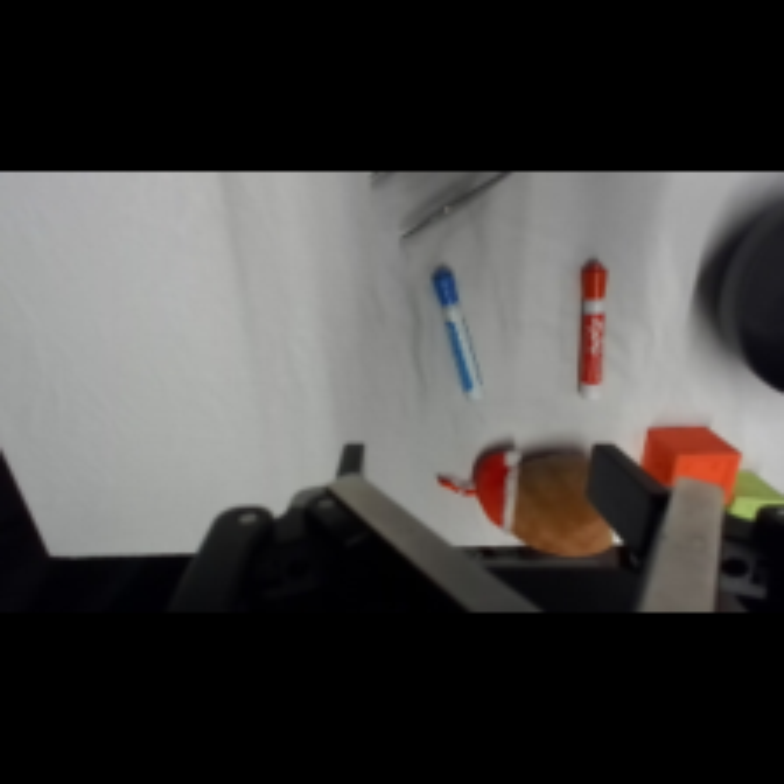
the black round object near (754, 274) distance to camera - 0.360 metres
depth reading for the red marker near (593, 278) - 0.362 metres
